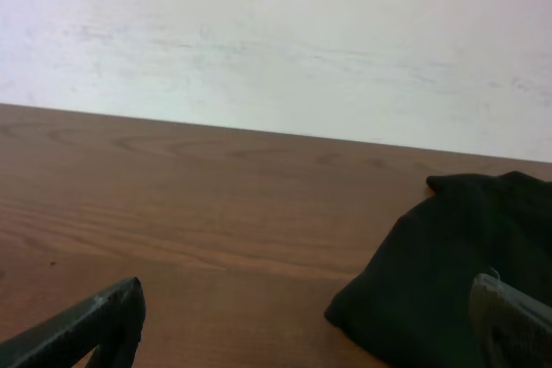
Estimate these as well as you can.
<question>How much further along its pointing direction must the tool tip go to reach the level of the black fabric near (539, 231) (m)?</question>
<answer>The black fabric near (539, 231) is 0.268m ahead.</answer>
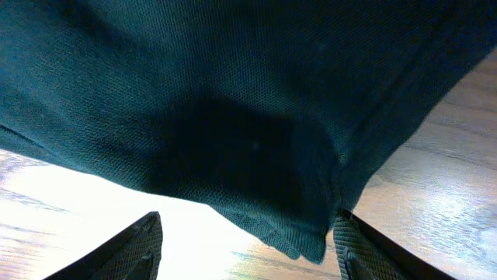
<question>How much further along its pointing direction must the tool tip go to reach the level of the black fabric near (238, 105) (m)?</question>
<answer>The black fabric near (238, 105) is 0.018m ahead.</answer>
